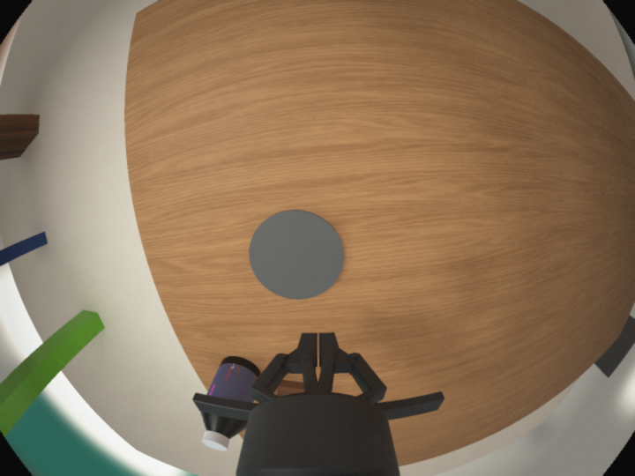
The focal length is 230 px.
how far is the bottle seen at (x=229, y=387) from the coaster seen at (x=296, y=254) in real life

18.6 centimeters

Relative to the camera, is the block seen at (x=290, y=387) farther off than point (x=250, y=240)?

Yes

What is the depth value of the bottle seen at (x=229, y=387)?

22.6 centimeters

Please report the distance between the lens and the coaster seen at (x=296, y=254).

22.9 centimeters

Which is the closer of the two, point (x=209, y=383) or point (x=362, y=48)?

Point (x=362, y=48)

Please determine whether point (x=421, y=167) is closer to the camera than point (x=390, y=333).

Yes

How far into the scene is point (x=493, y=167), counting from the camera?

20.1 centimeters

